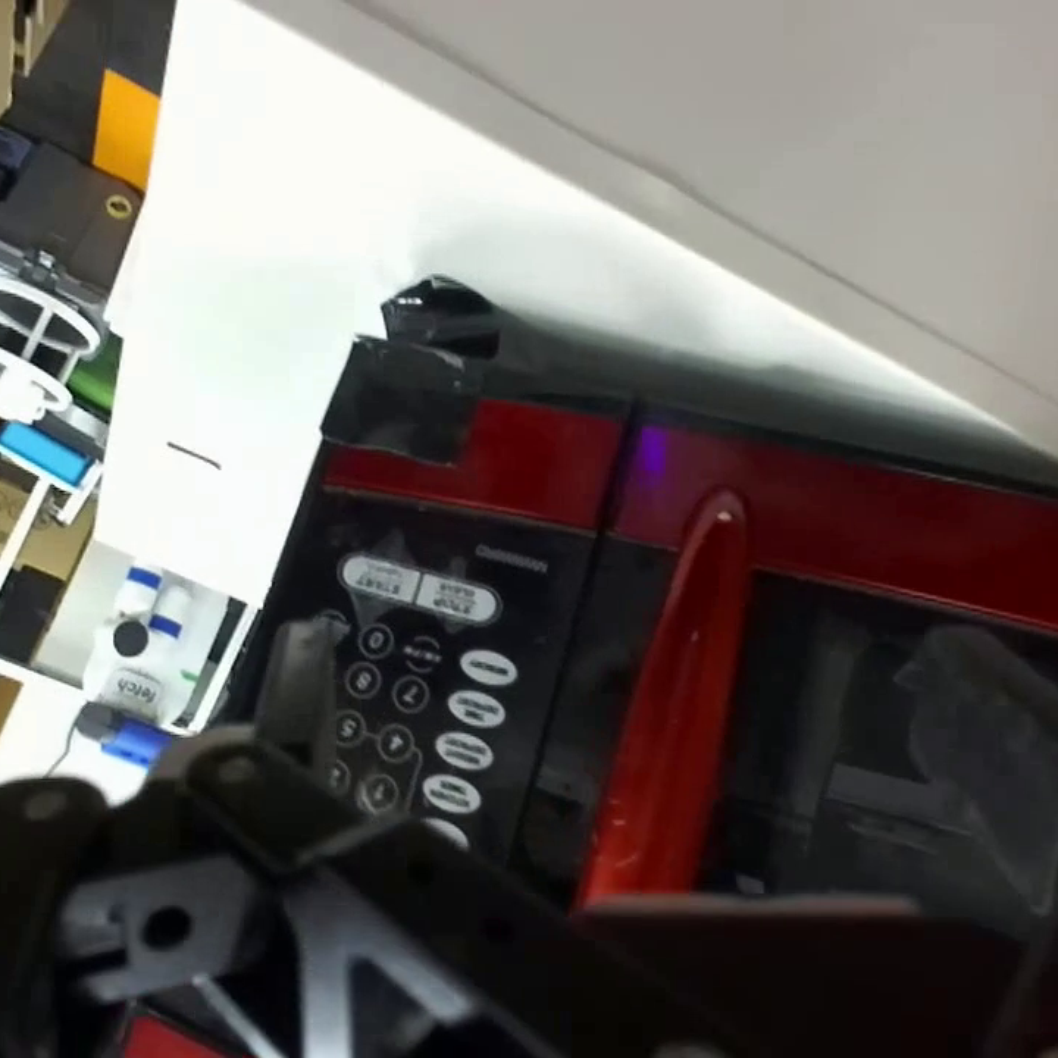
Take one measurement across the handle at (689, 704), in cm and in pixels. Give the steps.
Real size ≈ 2.5 cm
Endpoints: (634, 691), (728, 714)
Size in the image = √((728 - 634)² + (714 - 691)²) = 97 px
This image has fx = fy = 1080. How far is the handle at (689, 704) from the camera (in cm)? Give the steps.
Distance = focal length · real size / size in the image = 1080 · 2.5 / 97 = 27.8 cm
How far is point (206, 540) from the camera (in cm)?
91.4
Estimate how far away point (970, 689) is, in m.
0.146
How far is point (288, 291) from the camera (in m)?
0.424
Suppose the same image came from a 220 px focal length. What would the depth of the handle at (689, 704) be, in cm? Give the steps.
Distance = focal length · real size / size in the image = 220 · 2.5 / 97 = 5.7 cm
